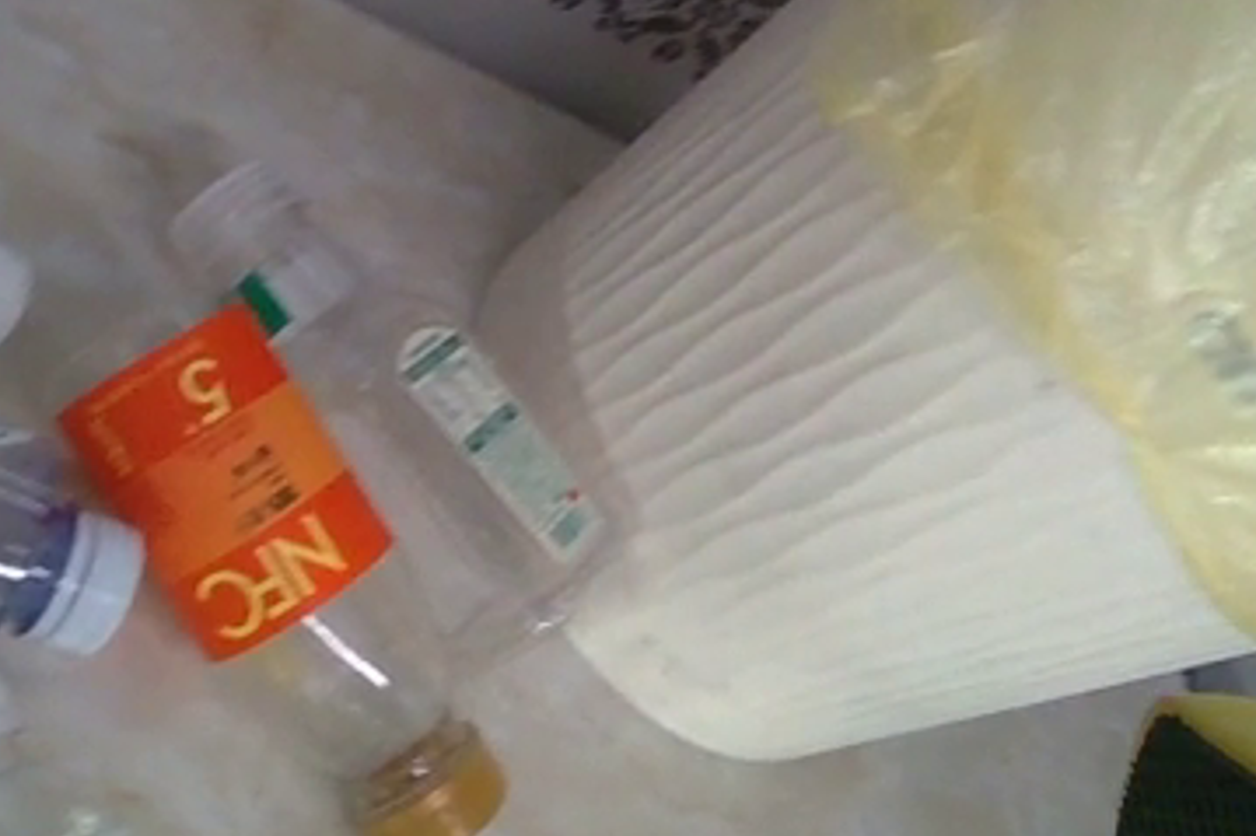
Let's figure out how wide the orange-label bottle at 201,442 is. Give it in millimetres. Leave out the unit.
51

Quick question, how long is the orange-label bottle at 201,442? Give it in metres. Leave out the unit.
0.073

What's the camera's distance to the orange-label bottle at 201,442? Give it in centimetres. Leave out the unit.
33.8

